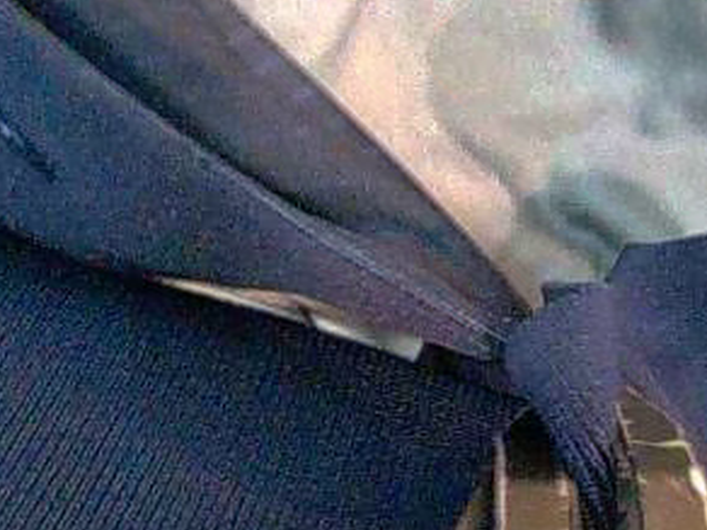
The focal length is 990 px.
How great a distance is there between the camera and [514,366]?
3.34 inches

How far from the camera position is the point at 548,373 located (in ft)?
0.271

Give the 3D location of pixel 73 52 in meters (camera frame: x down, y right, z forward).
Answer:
(-0.023, -0.030, 0.116)

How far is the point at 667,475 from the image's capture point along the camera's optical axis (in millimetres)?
73

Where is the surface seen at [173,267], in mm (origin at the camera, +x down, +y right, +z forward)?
(0, -20, 116)

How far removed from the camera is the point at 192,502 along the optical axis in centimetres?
10.8

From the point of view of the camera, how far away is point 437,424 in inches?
4.39

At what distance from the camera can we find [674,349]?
10.6 cm

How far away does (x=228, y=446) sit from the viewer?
11.3 centimetres

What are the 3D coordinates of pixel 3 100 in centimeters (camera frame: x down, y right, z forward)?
(-1.8, -3.7, 11.5)

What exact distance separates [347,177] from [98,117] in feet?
0.095

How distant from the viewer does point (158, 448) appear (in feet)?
0.365

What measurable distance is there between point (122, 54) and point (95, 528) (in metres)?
0.056

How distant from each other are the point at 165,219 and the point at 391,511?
0.132ft

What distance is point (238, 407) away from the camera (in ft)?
0.379
